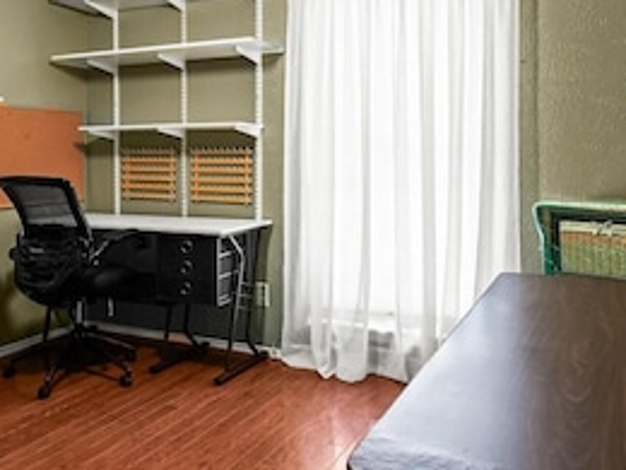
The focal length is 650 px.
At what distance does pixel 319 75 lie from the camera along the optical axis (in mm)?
3535

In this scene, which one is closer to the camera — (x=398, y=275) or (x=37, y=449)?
(x=37, y=449)

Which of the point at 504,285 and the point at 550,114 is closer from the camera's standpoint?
the point at 504,285

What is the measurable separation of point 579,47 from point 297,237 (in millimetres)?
1652

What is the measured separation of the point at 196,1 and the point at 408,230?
186cm

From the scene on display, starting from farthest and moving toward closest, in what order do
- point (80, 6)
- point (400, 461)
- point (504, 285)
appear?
point (80, 6), point (504, 285), point (400, 461)

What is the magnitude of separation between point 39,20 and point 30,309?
1.79 metres

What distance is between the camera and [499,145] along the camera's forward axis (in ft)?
10.7

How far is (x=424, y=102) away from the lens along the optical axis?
3.35 metres

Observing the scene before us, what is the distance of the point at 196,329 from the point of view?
157 inches

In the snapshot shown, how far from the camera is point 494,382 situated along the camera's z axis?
3.43 feet

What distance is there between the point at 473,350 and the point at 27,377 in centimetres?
284

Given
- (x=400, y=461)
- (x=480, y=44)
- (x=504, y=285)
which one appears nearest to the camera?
(x=400, y=461)

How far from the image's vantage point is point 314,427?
9.58ft

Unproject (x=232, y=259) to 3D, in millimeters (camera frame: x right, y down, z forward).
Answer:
(-465, 121, 3580)

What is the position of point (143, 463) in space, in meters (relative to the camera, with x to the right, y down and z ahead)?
(-0.65, 0.85, 2.47)

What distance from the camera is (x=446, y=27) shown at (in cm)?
326

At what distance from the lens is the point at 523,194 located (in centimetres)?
331

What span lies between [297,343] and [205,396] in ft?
2.36

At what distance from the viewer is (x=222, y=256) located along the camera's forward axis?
11.3 ft

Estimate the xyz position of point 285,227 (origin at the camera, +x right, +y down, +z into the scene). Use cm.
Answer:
(-18, -5, 374)

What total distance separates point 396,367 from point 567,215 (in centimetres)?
124
